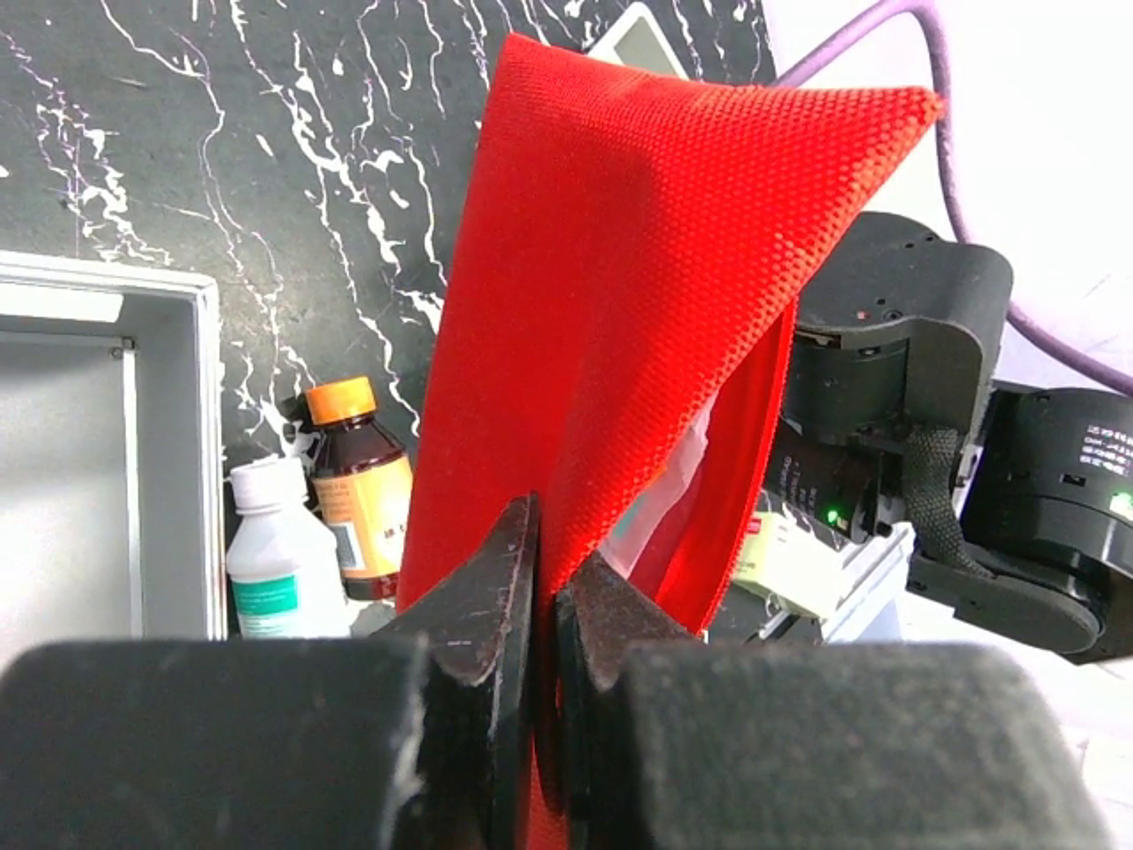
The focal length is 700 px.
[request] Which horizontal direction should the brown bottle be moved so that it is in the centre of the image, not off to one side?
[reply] Right.
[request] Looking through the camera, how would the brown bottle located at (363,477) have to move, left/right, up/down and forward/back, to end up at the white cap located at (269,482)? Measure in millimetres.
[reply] Left 34 mm, down 1 mm and back 17 mm.
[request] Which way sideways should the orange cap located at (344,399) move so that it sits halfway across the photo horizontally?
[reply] Right.
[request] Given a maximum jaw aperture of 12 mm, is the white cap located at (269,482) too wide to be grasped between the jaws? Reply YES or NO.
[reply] YES.
